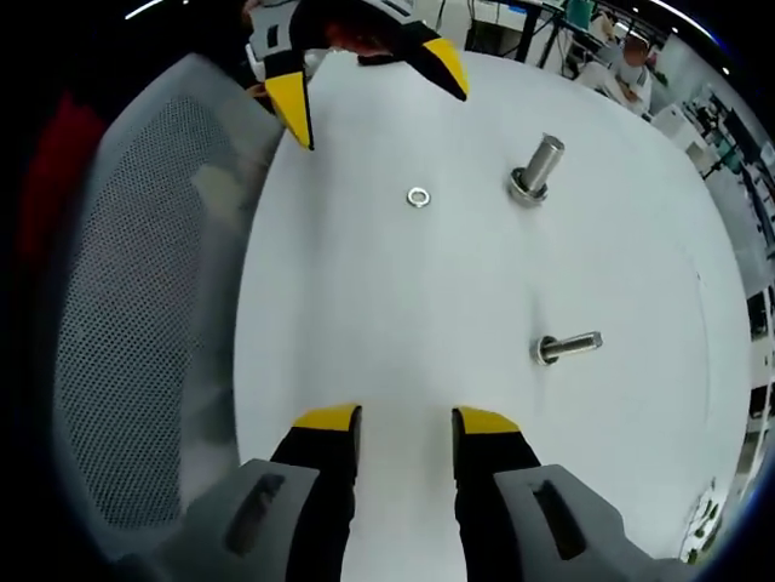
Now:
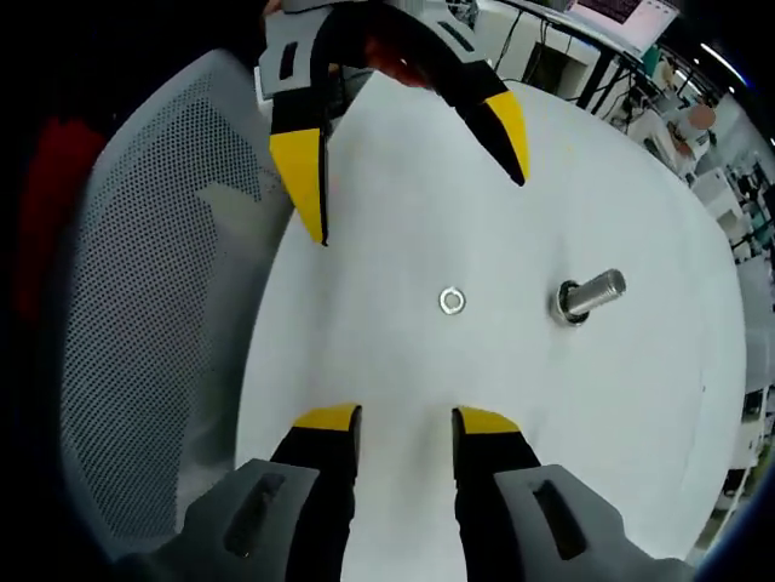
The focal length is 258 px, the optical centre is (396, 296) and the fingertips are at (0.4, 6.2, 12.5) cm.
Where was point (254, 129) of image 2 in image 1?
[234, 115]
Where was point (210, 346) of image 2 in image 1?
[200, 323]
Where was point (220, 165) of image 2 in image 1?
[203, 151]
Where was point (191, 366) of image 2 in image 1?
[184, 347]
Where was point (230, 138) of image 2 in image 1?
[211, 128]
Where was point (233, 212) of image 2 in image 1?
[214, 192]
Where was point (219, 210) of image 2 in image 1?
[203, 189]
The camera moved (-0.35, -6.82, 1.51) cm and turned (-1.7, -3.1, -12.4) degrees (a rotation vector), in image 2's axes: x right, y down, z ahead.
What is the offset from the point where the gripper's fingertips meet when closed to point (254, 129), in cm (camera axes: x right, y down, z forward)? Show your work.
In image 1: (234, 115)
Lens distortion: too large to triangulate
Depth ≈ 17.2 cm
Right of the camera ≈ -13.0 cm
Down from the camera ≈ -15.3 cm
Offset = (right, down, depth) - fingertips = (-13.0, -15.3, 17.2) - (0.4, 6.2, 12.5) = (-13.4, -21.5, 4.7) cm
Between the fingers? no
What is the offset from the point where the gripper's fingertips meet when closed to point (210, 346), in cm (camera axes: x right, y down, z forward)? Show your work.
In image 1: (200, 323)
Lens distortion: too large to triangulate
Depth ≈ 17.3 cm
Right of the camera ≈ -15.8 cm
Down from the camera ≈ 4.2 cm
Offset = (right, down, depth) - fingertips = (-15.8, 4.2, 17.3) - (0.4, 6.2, 12.5) = (-16.2, -2.0, 4.8) cm
Between the fingers? no
